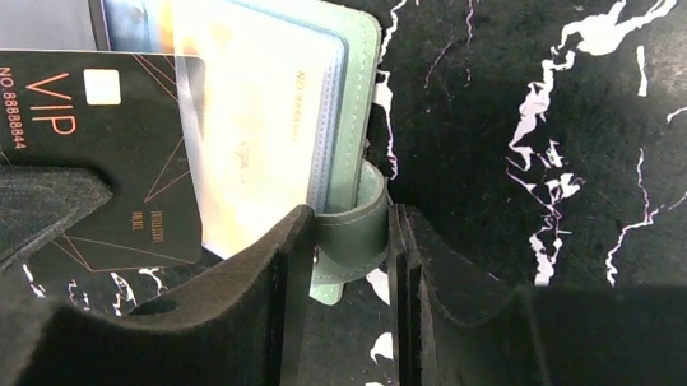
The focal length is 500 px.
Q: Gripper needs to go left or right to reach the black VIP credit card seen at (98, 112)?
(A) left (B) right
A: (A)
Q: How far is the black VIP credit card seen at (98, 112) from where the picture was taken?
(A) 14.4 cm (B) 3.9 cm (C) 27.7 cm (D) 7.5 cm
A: (A)
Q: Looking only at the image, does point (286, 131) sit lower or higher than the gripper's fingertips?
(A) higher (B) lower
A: (A)
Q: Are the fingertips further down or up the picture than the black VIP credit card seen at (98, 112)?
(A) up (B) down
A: (B)
